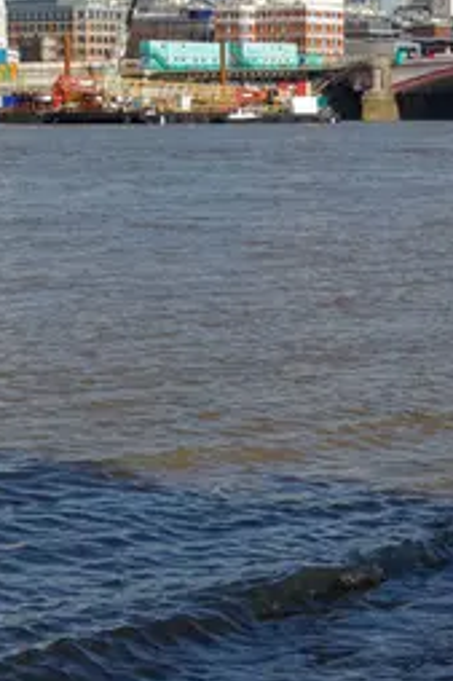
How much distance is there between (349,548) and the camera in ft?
39.7

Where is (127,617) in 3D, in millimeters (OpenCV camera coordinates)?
(-508, 1423, 10409)

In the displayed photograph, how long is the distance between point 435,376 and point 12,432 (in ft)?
16.4

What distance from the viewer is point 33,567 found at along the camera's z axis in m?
11.6

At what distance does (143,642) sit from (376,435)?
6.21m

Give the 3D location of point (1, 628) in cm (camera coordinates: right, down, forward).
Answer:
(-113, 145, 1023)

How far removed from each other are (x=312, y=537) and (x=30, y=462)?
305 centimetres

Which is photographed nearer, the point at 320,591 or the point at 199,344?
the point at 320,591

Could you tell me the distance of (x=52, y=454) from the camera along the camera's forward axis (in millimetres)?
15077

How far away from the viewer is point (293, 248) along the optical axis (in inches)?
1396

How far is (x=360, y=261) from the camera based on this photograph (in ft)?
107

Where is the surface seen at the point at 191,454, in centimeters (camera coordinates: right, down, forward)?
(-26, 85, 1510)

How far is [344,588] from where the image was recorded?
11295 mm

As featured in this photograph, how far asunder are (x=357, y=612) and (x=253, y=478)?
3397 mm

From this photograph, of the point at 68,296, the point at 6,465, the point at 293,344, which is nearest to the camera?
the point at 6,465

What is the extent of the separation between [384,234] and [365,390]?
2061 centimetres

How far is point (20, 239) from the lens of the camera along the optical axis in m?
37.4

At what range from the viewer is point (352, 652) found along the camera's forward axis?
10.1 metres

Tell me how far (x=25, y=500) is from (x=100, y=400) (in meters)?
4.41

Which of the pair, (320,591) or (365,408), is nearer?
(320,591)

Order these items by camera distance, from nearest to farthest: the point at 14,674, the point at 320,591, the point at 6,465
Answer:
1. the point at 14,674
2. the point at 320,591
3. the point at 6,465

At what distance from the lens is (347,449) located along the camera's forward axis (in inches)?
607

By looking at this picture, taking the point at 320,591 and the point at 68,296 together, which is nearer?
the point at 320,591
